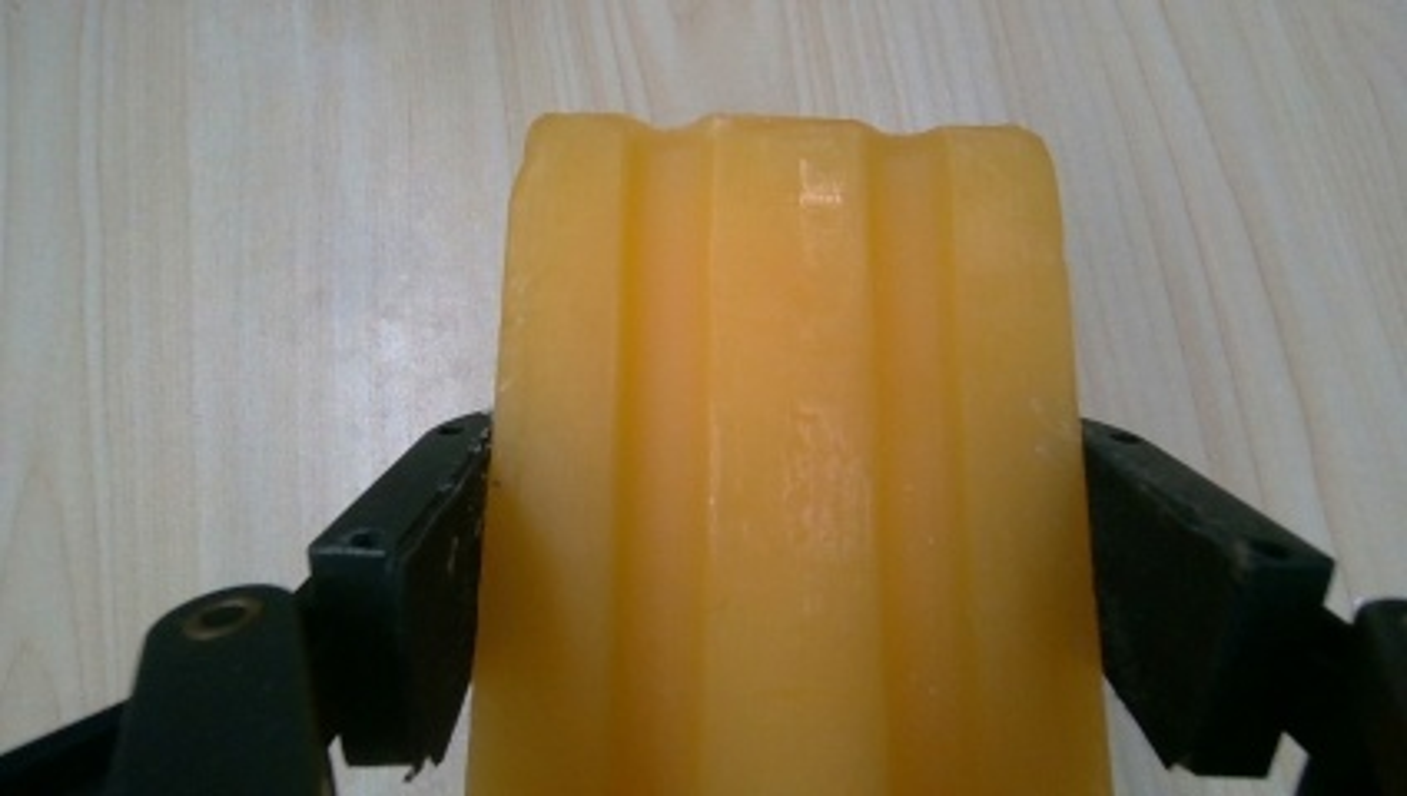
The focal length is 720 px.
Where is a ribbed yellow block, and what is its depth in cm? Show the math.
Location: (788, 605)
Opposite edges: (496, 456), (1076, 456)
Size in pixels = 1076 - 496 = 580 px
Actual size ≈ 6.4 cm
Depth = focal length · actual size / size in pixels = 720 · 6.4 / 580 = 7.9 cm
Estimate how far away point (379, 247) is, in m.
0.181
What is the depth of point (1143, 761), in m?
0.158
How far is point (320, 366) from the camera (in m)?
0.175
